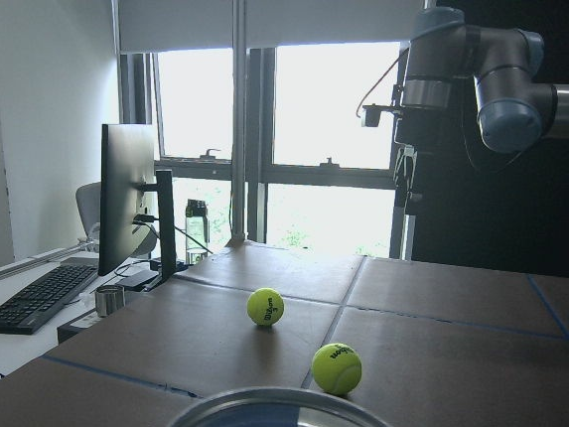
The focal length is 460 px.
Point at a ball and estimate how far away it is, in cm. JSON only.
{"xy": [336, 364], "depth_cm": 60.2}
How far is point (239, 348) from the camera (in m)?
0.755
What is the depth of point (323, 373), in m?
0.609
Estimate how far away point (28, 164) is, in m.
2.255
